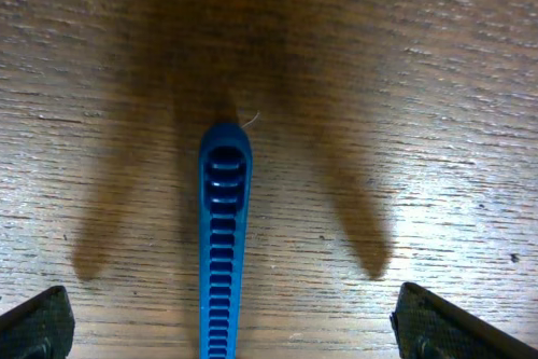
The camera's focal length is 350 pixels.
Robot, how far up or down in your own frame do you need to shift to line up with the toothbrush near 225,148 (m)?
0.048 m up.
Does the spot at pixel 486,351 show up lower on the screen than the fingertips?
Yes.
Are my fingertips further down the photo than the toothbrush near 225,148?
Yes.
